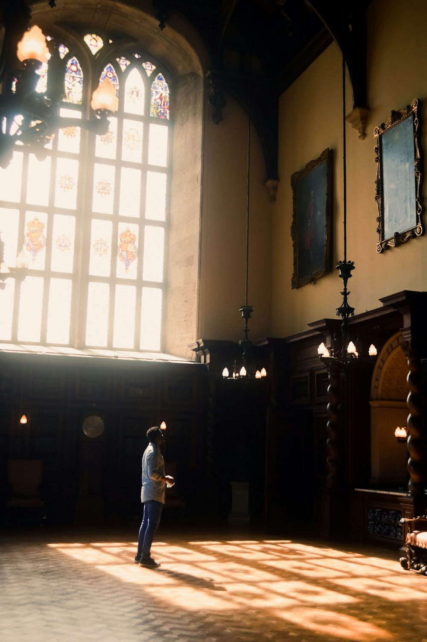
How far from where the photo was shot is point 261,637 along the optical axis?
4.58 metres

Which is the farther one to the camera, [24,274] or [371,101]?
[371,101]

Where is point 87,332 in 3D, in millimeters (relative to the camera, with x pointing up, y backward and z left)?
(-221, -13094, 2376)

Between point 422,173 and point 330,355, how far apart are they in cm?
284

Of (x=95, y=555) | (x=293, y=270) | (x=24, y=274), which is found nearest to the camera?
(x=24, y=274)

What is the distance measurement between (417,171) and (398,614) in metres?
5.75

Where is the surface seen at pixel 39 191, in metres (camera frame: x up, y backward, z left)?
(2.45, -13.21, 3.31)

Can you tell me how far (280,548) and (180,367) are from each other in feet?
14.2

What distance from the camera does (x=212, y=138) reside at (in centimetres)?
1356

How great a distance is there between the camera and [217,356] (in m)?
12.5

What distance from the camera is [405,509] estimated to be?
8.58 metres

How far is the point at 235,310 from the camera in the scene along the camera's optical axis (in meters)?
13.2

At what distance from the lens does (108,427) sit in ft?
38.9

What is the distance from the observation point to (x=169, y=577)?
6.64 m

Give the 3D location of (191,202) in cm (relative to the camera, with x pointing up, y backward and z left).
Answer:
(231, -1349, 42)

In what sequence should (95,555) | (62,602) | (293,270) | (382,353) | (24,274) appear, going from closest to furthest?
(62,602) < (24,274) < (95,555) < (382,353) < (293,270)

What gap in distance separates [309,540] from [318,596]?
4.00m

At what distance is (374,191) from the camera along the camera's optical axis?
10.2 meters

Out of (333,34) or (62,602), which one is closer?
(62,602)

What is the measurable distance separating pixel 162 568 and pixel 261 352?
5.94 m

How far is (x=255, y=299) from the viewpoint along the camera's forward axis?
43.8ft

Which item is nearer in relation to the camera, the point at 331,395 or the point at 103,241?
the point at 331,395

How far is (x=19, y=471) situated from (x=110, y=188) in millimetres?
5770
